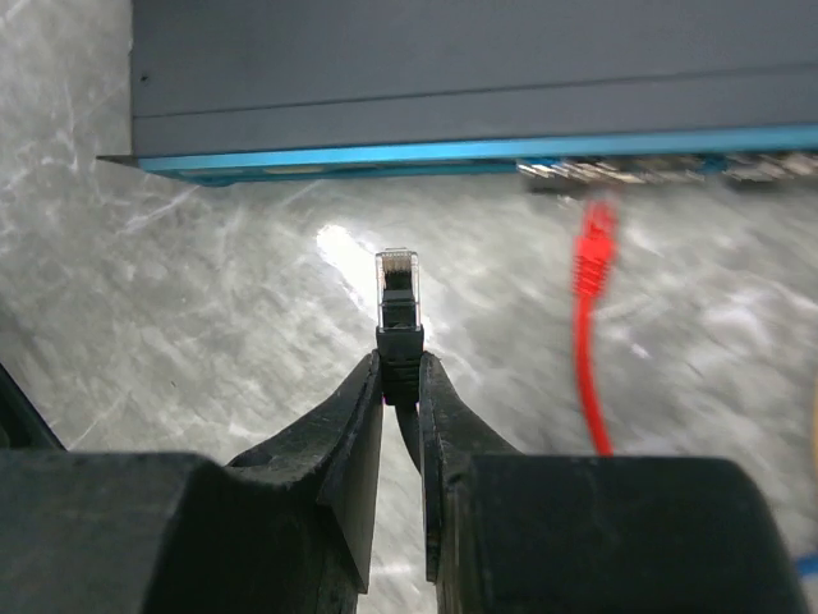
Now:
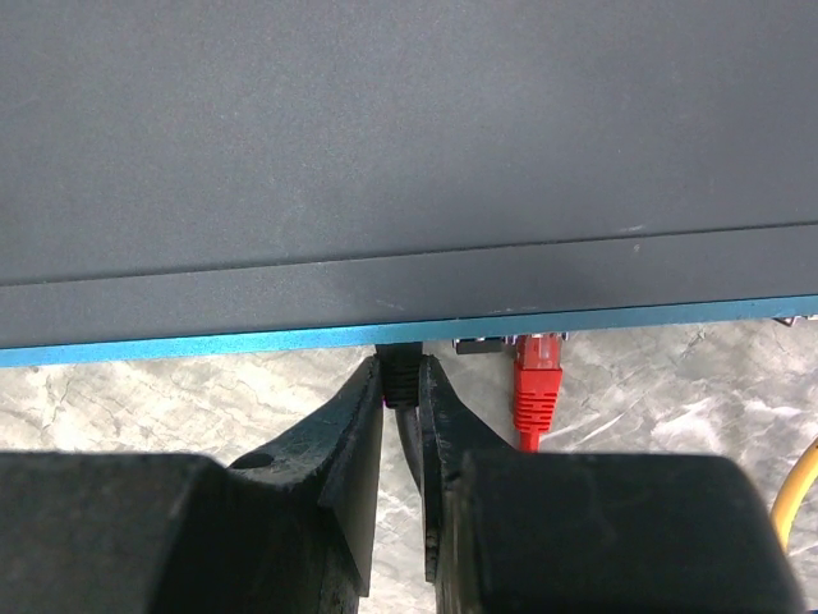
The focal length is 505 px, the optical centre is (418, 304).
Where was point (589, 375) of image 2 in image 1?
[639, 257]
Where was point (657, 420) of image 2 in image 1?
[704, 307]
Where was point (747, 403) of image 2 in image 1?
[793, 300]
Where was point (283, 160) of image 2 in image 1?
[418, 24]
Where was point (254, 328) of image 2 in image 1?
[380, 139]
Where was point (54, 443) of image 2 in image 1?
[215, 282]
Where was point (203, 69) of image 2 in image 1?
out of view
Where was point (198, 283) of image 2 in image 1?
[350, 108]
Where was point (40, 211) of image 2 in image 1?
[265, 63]
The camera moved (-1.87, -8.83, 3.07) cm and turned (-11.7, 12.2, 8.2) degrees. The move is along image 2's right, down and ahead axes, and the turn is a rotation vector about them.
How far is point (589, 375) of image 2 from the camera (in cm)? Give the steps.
Match in image 1: (639, 257)
Lens distortion: small
With the camera's turn undone = (639, 257) rotated by (11.7, -12.2, -8.2) degrees = (511, 133)
Shift in y = 133 - 375 = -242 px
Pixels from centre = 133 - 304 = -171 px
Depth = (focal length * move down - pixels from centre * move ahead) / shift = (505 * (-8.83) - (-171) * 3.07) / (-242) = (-4459.15 - (-524.97)) / (-242) = -3934.18 / (-242) = 16.3 cm
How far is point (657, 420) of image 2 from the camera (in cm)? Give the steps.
Match in image 1: (704, 307)
Lens distortion: small
With the camera's turn undone = (704, 307) rotated by (11.7, -12.2, -8.2) degrees = (572, 176)
Shift in y = 176 - 420 = -244 px
Pixels from centre = 176 - 304 = -128 px
Depth = (focal length * move down - pixels from centre * move ahead) / shift = (505 * (-8.83) - (-128) * 3.07) / (-244) = (-4459.15 - (-392.96)) / (-244) = -4066.19 / (-244) = 16.7 cm
